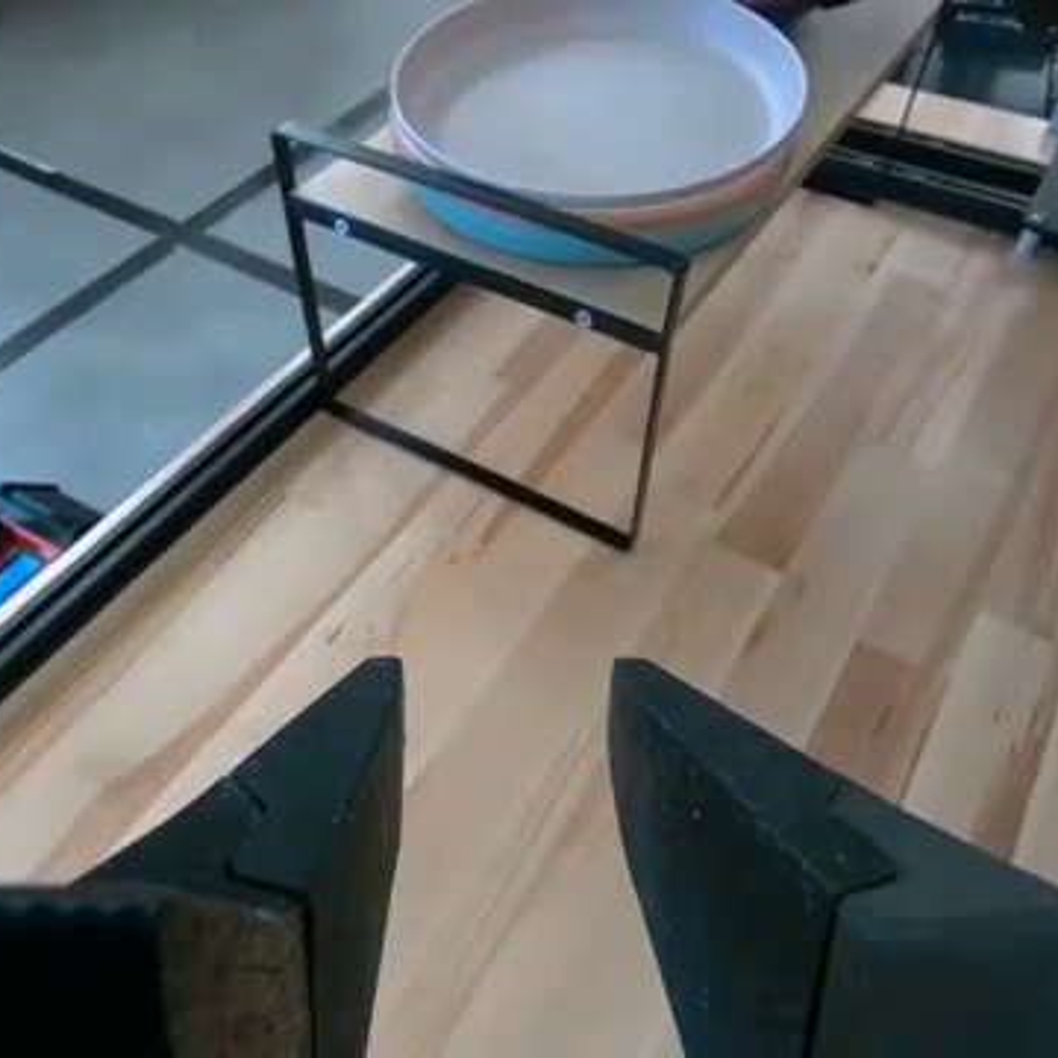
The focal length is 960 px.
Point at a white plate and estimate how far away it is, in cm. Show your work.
Position in the image: (586, 101)
Opposite edges: (395, 102), (803, 102)
Apparent span = 803 - 395 = 408 px
Actual span ≈ 17.9 cm
Depth = focal length × actual span / apparent span = 960 × 17.9 / 408 = 42.1 cm
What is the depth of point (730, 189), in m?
0.384
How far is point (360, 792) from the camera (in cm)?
7.3
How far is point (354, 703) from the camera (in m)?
0.091
